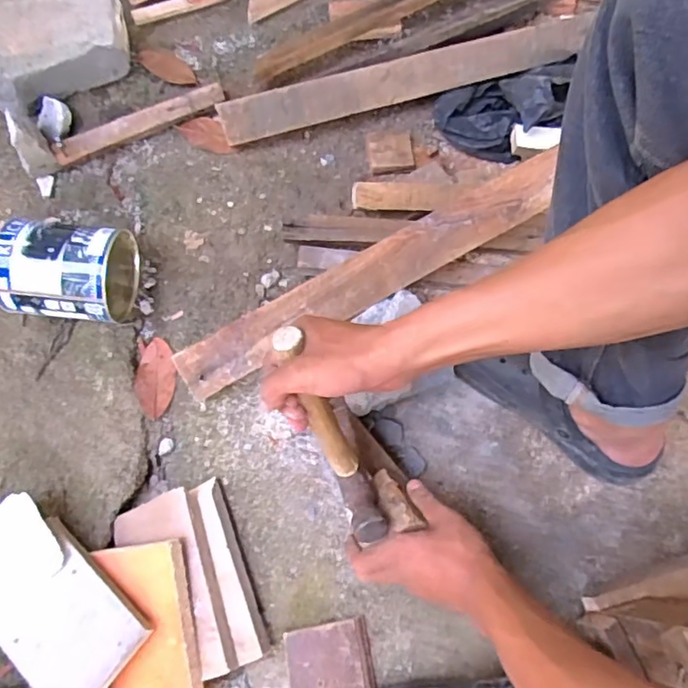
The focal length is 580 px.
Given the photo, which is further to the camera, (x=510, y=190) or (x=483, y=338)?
(x=510, y=190)

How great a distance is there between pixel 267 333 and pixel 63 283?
0.23 meters

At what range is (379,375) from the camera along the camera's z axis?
0.41 m

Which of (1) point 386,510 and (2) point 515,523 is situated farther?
(2) point 515,523

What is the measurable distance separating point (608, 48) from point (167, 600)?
1.954 ft

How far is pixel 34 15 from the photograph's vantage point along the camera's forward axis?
75.2cm

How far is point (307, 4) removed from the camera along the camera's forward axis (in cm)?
84.5

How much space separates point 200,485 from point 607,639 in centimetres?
44.0

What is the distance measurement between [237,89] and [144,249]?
279 mm

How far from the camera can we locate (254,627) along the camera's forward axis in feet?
1.93

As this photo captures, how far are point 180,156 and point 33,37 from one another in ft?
0.77

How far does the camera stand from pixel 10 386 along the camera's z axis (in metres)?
0.69

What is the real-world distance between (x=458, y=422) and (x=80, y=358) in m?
0.46

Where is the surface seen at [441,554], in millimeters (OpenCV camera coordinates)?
(83, 178, 491)

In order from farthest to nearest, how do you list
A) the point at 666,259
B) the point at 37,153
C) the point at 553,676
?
the point at 37,153 → the point at 553,676 → the point at 666,259

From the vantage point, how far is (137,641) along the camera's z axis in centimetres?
56.2

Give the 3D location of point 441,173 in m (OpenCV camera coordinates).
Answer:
(0.128, -0.223, 0.751)

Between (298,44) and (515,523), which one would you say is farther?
(298,44)

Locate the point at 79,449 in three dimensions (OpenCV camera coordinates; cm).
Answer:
(-30.6, 12.2, 67.1)

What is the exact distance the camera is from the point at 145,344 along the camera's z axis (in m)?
0.72

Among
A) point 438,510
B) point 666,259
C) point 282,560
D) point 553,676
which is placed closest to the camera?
point 666,259

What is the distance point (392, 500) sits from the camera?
0.55 meters

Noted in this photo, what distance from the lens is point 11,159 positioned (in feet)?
2.52
